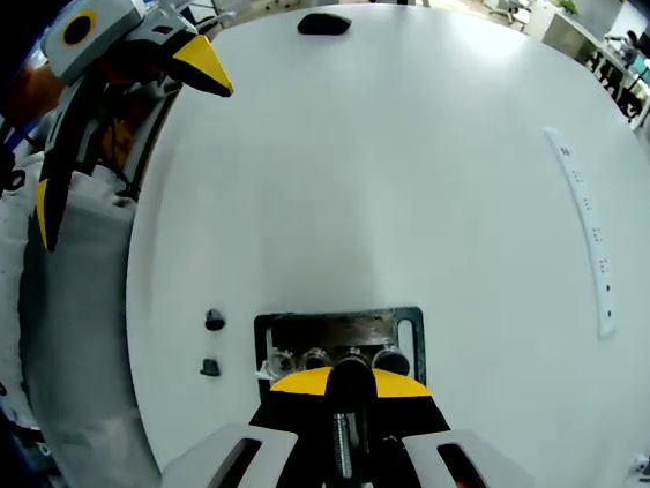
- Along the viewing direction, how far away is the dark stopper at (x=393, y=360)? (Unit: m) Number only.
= 0.116
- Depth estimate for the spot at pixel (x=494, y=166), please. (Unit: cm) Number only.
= 20.8
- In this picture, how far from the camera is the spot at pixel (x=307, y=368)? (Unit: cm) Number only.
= 13.4
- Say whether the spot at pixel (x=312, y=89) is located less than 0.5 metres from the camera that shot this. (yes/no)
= yes
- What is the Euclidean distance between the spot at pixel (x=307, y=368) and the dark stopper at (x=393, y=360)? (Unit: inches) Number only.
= 2.0
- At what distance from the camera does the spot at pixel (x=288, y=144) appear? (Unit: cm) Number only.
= 24.2
